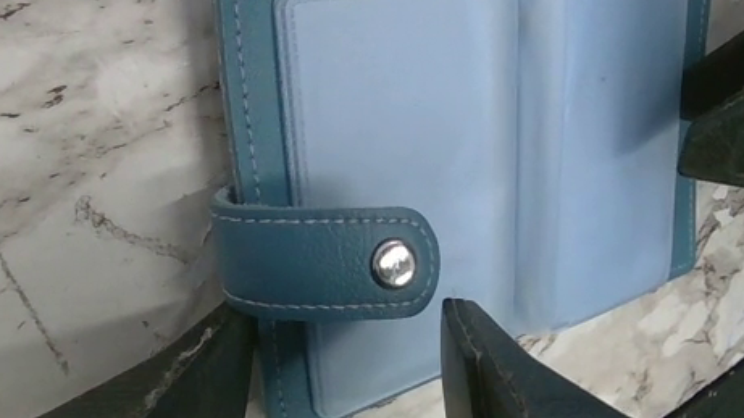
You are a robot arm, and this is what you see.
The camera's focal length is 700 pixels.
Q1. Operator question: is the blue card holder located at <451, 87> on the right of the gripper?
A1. Yes

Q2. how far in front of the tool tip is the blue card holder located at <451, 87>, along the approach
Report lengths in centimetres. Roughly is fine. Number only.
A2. 4

